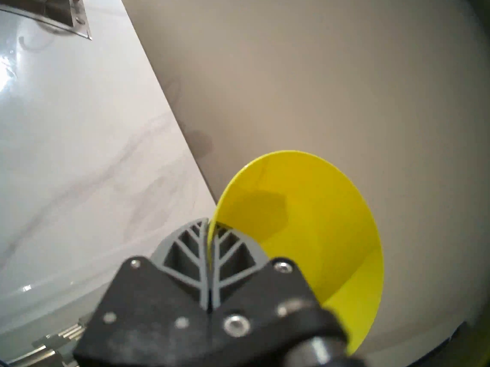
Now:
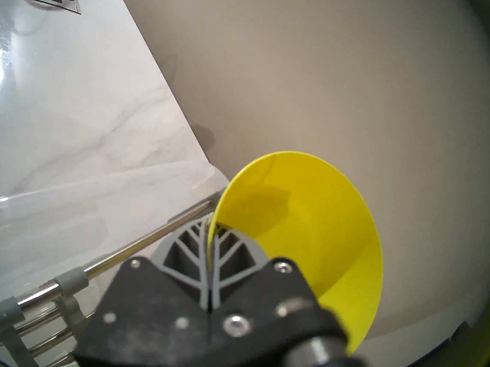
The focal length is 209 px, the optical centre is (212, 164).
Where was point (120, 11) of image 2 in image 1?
[128, 35]
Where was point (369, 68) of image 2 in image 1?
[364, 103]
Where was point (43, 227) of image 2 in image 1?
[57, 256]
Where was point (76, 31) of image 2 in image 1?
[87, 59]
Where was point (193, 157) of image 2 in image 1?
[193, 184]
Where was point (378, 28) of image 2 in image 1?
[375, 65]
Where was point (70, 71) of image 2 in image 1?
[81, 101]
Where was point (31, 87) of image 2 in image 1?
[44, 119]
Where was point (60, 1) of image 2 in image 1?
[71, 24]
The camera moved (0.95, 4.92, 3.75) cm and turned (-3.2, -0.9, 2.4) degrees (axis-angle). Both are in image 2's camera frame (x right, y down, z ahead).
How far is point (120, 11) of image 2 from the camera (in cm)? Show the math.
Same point in image 1: (128, 35)
Lens distortion: too large to triangulate
Depth ≈ 77.9 cm
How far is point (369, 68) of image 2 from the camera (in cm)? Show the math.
Same point in image 1: (364, 103)
Lens distortion: too large to triangulate
Depth ≈ 62.1 cm
